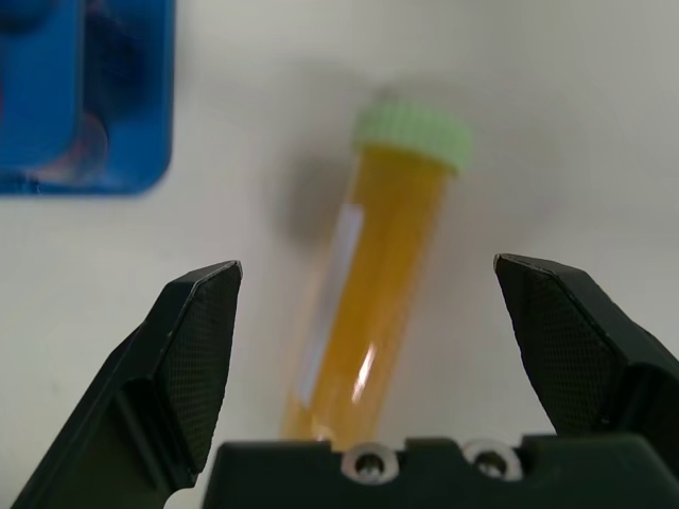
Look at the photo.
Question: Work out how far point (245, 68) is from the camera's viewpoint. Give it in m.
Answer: Roughly 0.138 meters.

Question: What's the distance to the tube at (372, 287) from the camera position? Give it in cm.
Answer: The camera is 11.6 centimeters from the tube at (372, 287).

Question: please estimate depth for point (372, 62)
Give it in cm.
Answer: 12.8 centimeters.

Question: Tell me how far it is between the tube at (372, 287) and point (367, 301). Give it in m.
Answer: Best guess: 0.004 meters.

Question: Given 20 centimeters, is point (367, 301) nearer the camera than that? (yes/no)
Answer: yes

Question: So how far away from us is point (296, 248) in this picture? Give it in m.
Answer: Looks like 0.137 meters.

